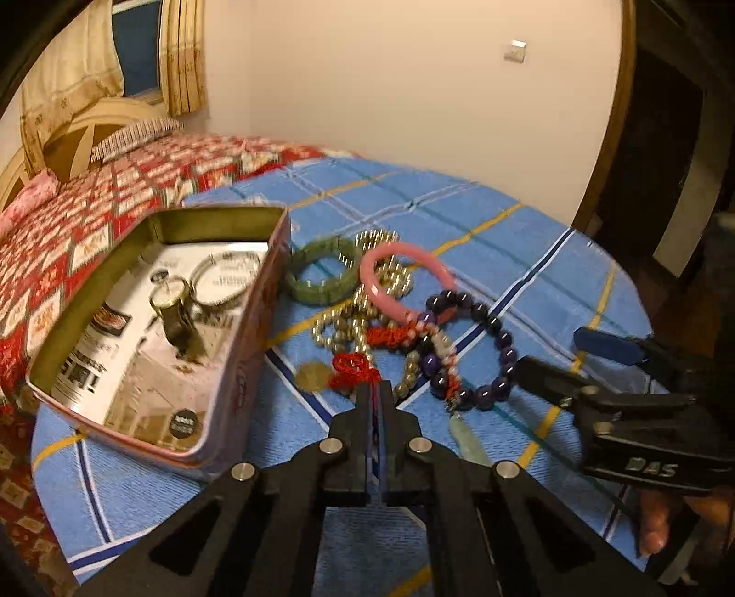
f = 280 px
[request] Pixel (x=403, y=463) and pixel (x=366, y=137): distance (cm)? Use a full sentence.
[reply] The estimated distance from pixel (x=366, y=137) to pixel (x=403, y=463) is 164.6 cm.
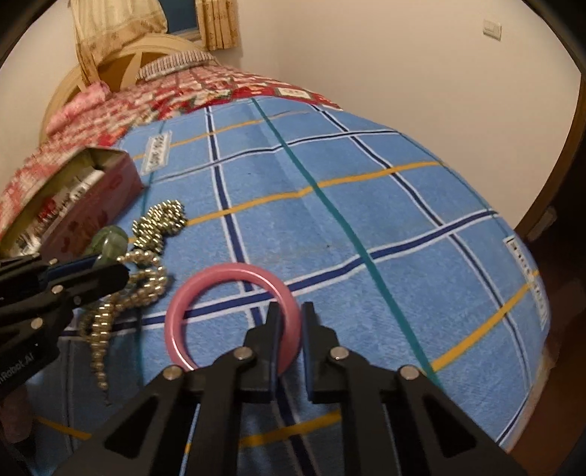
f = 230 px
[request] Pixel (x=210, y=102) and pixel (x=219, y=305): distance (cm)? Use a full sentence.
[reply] The estimated distance from pixel (x=219, y=305) to pixel (x=210, y=102) is 42.4 cm.
